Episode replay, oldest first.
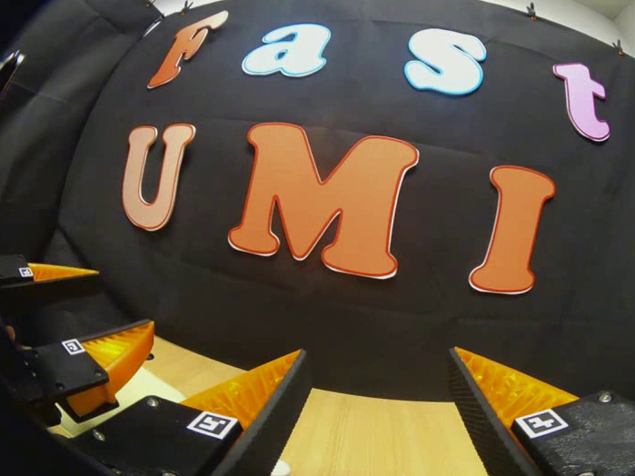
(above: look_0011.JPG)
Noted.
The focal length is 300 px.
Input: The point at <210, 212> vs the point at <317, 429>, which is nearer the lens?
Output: The point at <317, 429>.
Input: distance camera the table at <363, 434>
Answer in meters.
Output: About 0.467 m.
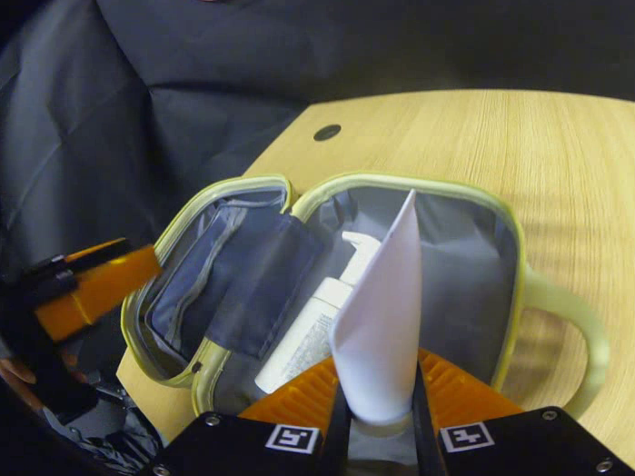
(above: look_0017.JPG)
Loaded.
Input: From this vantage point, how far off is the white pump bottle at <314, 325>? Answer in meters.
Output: About 0.219 m.
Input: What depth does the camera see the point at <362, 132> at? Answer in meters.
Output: About 0.435 m.
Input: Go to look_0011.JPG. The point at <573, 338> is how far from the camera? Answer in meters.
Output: About 0.460 m.
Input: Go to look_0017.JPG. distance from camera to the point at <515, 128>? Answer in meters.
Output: About 0.291 m.
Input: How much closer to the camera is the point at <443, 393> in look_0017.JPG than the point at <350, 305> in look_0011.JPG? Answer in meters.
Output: 0.472 m.
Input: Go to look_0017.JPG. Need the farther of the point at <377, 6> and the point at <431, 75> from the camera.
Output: The point at <431, 75>.
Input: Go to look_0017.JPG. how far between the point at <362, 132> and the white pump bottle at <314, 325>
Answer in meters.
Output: About 0.353 m.
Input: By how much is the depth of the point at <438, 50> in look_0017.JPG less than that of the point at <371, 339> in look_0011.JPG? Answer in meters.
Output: 0.252 m.
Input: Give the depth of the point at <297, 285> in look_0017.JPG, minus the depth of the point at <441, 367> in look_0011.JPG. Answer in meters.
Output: -0.272 m.
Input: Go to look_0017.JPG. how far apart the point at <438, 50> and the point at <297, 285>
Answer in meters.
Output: About 0.409 m.
